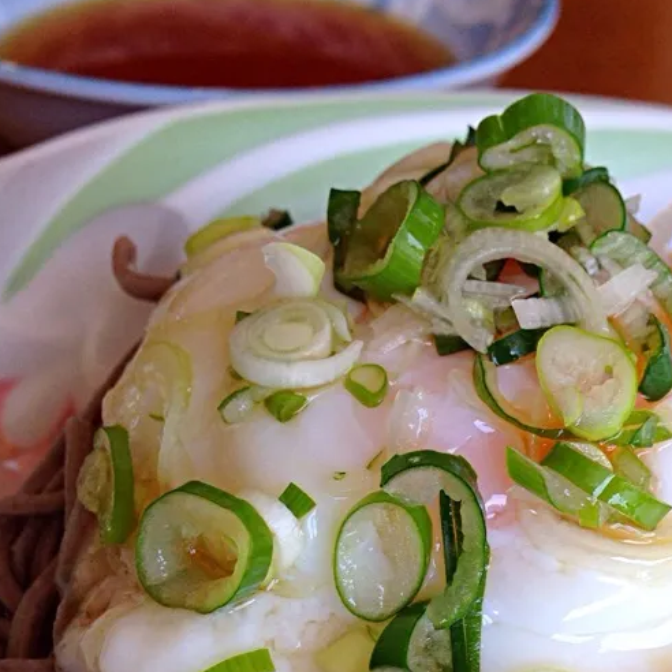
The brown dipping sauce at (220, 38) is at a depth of ten inches.
